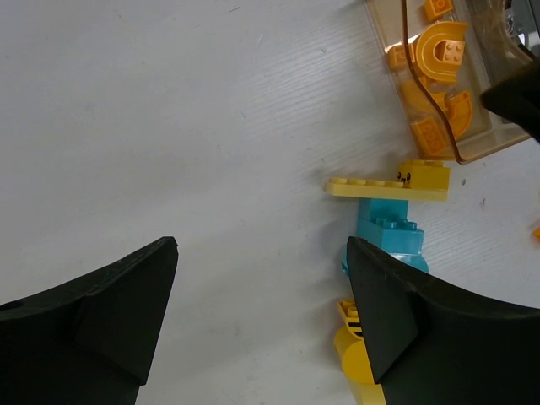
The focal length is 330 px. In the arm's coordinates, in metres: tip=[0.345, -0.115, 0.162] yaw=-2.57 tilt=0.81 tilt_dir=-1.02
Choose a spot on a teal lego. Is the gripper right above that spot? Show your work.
Teal lego: pixel (383, 225)
Spot straight below the gripper: (263, 212)
Offset right in the image ≈ 0.091 m
Offset up in the image ≈ -0.006 m
Image right, in the arm's axes = (cos(yaw), sin(yaw)) = (cos(-2.57), sin(-2.57)) = (-0.841, -0.541)
Image up, in the arm's axes = (-sin(yaw), cos(yaw)) = (0.541, -0.841)
Move = offset right × image right + offset up × image up = 0.091 × (-0.841, -0.541) + (-0.006) × (0.541, -0.841) = (-0.080, -0.044) m
New position = tip + move = (0.345, -0.115) + (-0.080, -0.044) = (0.265, -0.159) m
Length of the move = √((-0.080)² + (-0.044)²) = 0.091 m
Lined up (within 0.02 m)? 0.091 ≥ 0.02, so no
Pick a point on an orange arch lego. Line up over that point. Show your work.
Orange arch lego: pixel (440, 46)
Spot straight below the gripper: (263, 212)
Offset right in the image ≈ 0.152 m
Offset up in the image ≈ 0.140 m
Image right, in the arm's axes = (cos(yaw), sin(yaw)) = (cos(-2.57), sin(-2.57)) = (-0.841, -0.541)
Image up, in the arm's axes = (-sin(yaw), cos(yaw)) = (0.541, -0.841)
Move = offset right × image right + offset up × image up = 0.152 × (-0.841, -0.541) + 0.140 × (0.541, -0.841) = (-0.052, -0.200) m
New position = tip + move = (0.345, -0.115) + (-0.052, -0.200) = (0.293, -0.315) m
Length of the move = √((-0.052)² + (-0.200)²) = 0.207 m
Lined up before moving (within 0.02 m)? 0.207 ≥ 0.02, so no
